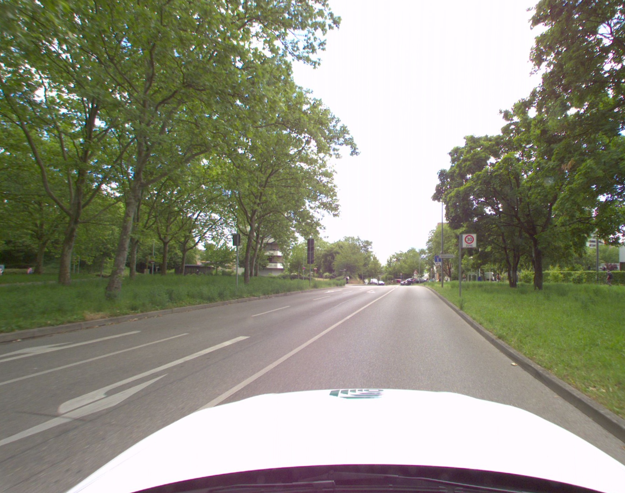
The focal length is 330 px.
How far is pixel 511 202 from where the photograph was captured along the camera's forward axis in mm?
22100

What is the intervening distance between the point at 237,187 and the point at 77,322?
5.91 meters

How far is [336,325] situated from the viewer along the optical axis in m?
8.64

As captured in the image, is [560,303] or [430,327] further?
[560,303]

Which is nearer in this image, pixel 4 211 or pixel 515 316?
pixel 515 316

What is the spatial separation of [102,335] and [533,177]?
43.5 ft

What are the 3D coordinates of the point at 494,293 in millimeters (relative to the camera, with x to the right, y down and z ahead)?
(8492, 2174, 14361)

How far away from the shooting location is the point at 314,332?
7.85 m

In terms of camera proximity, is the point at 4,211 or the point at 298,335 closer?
the point at 298,335

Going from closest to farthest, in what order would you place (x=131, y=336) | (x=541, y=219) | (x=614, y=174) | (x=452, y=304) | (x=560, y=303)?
(x=131, y=336)
(x=614, y=174)
(x=560, y=303)
(x=452, y=304)
(x=541, y=219)

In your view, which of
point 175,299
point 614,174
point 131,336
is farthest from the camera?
point 175,299

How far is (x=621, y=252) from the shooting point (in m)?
51.7

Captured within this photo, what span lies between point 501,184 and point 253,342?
16.4m

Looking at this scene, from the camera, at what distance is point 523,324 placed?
274 inches

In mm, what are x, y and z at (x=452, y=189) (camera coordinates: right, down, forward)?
(8344, -3354, 18943)

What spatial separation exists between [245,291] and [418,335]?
11827 mm

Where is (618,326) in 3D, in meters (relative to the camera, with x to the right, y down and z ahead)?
(6.33, 1.62, 6.04)

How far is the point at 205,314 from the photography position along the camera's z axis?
11.5 metres

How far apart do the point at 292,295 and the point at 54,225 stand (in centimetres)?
2948

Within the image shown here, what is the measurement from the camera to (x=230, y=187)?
11.9 meters

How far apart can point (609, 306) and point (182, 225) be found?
39.9m

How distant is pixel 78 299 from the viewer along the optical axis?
32.0 feet

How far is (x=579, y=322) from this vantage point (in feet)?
21.8
